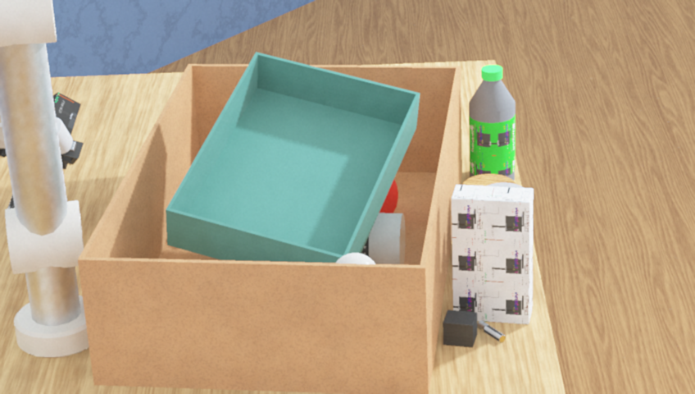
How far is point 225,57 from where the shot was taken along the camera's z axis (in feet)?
17.174

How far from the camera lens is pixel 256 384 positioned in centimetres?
194.2

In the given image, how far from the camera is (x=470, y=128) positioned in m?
2.384

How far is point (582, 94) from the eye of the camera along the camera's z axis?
484.0 centimetres

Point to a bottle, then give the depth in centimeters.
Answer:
(492, 126), 235.8 centimeters

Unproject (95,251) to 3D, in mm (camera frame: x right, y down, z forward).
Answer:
(-297, 64, 1945)

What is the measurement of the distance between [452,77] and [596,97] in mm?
2511

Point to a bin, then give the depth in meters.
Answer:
(292, 166), 2.167 meters

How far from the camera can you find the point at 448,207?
7.173ft

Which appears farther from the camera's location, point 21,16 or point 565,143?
point 565,143

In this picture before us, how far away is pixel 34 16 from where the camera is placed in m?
1.795

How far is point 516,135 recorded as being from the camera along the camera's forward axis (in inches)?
181.32

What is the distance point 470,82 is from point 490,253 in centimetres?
78.7

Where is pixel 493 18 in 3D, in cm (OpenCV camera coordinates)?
(48.2, -58.7, 544.3)

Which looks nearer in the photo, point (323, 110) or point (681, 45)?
point (323, 110)

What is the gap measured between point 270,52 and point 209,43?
21.4cm

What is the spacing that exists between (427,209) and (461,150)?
124 mm

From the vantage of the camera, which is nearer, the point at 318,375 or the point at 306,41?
the point at 318,375

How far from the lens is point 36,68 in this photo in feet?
6.062
